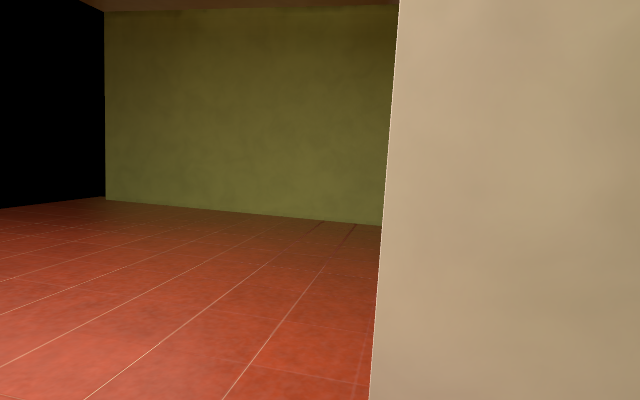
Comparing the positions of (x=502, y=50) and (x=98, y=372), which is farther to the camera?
(x=98, y=372)

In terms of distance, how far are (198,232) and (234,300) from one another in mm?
2360

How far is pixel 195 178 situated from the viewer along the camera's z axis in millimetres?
6804

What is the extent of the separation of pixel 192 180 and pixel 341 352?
537.4cm

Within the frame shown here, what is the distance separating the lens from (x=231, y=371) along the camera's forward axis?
1.908m

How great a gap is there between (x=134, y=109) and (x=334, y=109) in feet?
12.009

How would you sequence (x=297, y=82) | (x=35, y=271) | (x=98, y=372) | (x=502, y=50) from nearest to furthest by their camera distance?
(x=502, y=50) < (x=98, y=372) < (x=35, y=271) < (x=297, y=82)

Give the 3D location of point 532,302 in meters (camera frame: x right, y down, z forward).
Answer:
(0.378, 0.182, 0.685)

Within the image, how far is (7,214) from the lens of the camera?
17.637 ft

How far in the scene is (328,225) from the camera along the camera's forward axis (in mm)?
5947

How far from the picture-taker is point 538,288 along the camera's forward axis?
0.681m

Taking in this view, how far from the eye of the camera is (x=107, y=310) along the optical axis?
2.514 m

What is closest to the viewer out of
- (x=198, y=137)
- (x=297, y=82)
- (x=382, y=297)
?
(x=382, y=297)

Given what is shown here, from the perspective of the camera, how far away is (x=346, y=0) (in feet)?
18.512

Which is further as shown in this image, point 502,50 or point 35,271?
point 35,271

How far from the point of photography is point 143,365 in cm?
191.6

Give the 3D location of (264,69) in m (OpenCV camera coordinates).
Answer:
(-0.911, -2.143, 6.321)

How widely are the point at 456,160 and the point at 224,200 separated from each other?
6333mm

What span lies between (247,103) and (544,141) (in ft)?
20.329

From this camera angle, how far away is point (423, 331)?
73.4 centimetres

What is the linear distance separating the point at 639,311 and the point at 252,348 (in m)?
1.862

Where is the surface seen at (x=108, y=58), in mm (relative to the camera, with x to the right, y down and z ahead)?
(-3810, -2549, 6935)

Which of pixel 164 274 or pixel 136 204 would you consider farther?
pixel 136 204
